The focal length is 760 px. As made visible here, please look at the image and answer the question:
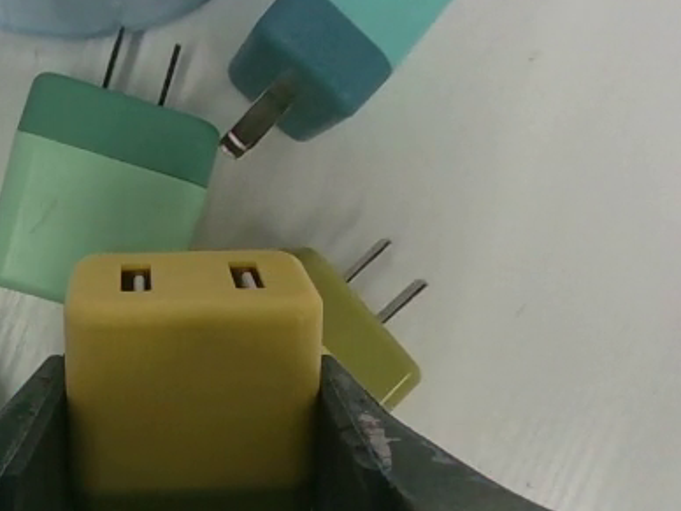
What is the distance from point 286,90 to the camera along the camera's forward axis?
16.3cm

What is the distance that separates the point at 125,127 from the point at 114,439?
0.069 m

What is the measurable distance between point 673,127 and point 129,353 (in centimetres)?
17.0

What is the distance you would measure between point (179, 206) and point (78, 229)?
2.2 cm

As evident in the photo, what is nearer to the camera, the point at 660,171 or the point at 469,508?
the point at 469,508

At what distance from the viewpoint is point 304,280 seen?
0.122 m

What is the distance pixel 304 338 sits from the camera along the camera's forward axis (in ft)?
0.378

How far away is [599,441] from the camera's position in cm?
21.5

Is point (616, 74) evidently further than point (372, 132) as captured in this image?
Yes

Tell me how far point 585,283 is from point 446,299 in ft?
0.128

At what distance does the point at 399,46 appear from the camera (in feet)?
0.516

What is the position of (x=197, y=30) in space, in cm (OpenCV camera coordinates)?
(-3.5, -5.4, 18.1)

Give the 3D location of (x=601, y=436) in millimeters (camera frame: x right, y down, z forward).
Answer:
(68, 49, 216)

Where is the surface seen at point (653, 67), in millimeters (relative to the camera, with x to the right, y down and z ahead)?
(81, -50, 219)

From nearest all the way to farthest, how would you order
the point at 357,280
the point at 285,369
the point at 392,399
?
the point at 285,369, the point at 392,399, the point at 357,280

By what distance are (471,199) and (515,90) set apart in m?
0.031

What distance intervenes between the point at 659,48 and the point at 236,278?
0.150 meters

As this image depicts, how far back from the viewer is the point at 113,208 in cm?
15.2

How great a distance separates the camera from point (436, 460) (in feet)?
0.316

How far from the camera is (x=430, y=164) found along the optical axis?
0.658ft

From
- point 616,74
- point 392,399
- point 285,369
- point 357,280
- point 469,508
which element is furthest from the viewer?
point 616,74

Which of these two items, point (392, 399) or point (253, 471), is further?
point (392, 399)

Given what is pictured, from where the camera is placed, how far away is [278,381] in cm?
11.5
